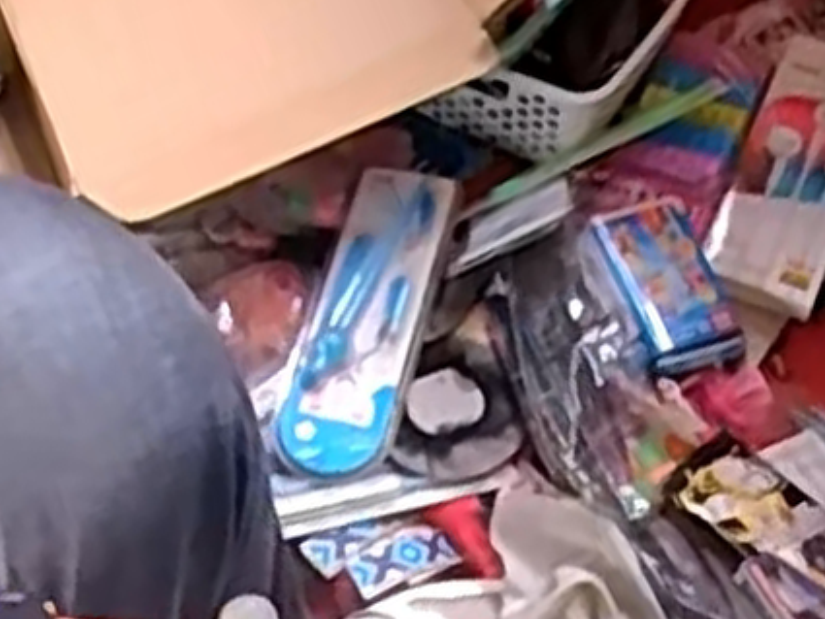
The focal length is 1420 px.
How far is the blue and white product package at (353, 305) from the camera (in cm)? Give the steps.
Edges: (420, 172), (316, 476)
Actual size ≈ 19.3 cm
Size in the image = √((420 - 316)² + (476 - 172)²) = 321 px
Depth = focal length · actual size / size in the image = 1420 · 19.3 / 321 = 85.4 cm
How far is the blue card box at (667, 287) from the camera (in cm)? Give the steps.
Edges: (633, 207), (704, 367)
Actual size ≈ 10.6 cm
Size in the image = √((704 - 633)² + (367 - 207)²) = 175 px
Depth = focal length · actual size / size in the image = 1420 · 10.6 / 175 = 86.0 cm
